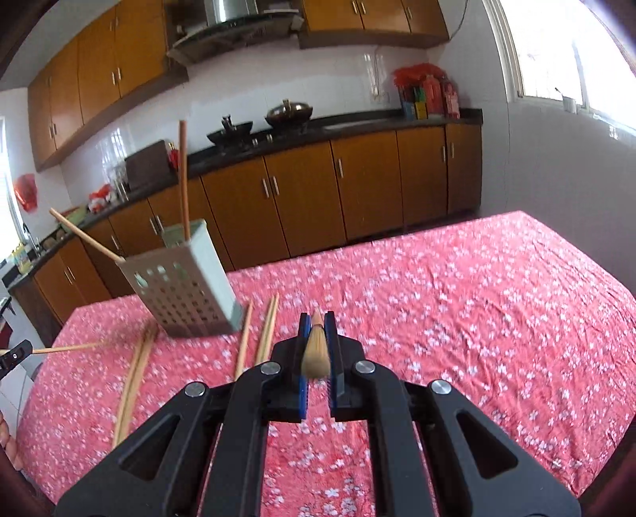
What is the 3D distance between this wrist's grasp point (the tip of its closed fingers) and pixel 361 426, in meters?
0.129

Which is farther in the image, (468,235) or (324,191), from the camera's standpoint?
(324,191)

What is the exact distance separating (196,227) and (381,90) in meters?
2.007

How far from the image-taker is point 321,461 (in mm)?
155

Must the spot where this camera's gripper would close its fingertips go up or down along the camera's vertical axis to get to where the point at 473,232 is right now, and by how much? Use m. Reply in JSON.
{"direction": "up", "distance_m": 0.087}

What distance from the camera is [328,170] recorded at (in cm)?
134.9

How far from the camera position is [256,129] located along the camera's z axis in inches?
64.16

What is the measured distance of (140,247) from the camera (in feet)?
4.368

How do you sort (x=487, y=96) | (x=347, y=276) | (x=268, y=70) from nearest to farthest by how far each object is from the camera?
(x=347, y=276) → (x=487, y=96) → (x=268, y=70)

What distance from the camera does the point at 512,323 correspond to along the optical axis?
0.222 m

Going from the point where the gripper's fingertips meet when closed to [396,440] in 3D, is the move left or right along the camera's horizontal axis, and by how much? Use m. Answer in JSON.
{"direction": "right", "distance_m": 0.019}

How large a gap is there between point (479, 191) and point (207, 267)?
6.566ft

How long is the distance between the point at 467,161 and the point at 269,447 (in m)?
1.902

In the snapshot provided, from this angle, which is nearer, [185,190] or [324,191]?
[185,190]

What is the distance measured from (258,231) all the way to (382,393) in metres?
1.462

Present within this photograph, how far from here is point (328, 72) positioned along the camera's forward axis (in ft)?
4.906

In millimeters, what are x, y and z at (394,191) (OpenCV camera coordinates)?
(490, -429, 1480)

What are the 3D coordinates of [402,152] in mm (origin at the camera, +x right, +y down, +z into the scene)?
(527, -654, 1354)

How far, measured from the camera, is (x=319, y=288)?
36.1cm

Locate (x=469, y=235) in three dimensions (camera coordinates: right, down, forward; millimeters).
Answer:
(292, -44, 406)

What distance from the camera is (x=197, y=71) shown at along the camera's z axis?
129.6cm

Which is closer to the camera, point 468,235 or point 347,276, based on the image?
point 347,276

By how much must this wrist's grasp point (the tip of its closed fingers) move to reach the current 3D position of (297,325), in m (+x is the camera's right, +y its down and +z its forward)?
(-0.027, 0.049, 0.176)

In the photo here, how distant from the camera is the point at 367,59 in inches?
57.71

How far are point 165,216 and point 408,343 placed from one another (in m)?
1.499

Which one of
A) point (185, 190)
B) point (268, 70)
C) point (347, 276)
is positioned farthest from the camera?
point (268, 70)

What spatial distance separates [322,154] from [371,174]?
326mm
